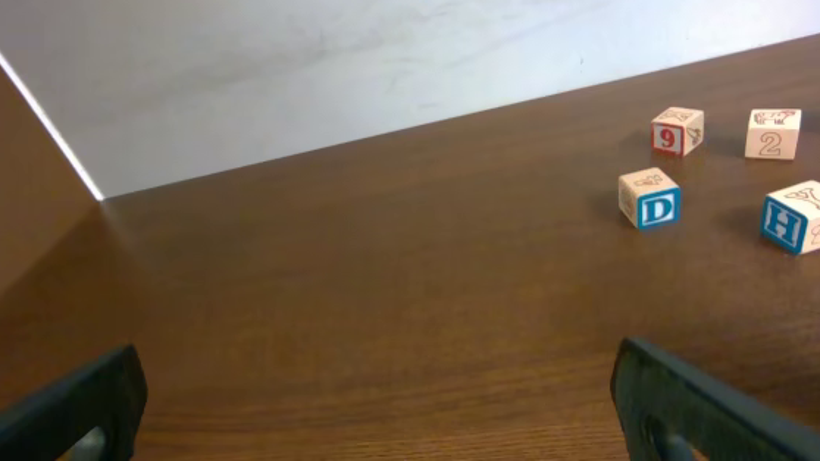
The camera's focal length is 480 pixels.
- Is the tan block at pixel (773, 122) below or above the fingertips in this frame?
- above
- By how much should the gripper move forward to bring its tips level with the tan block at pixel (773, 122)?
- 0.281 metres
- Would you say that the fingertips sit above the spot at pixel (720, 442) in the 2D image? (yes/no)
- yes
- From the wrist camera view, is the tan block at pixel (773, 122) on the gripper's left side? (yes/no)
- no
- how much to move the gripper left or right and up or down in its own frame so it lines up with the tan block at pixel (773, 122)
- 0.300 metres right and 0.035 metres down
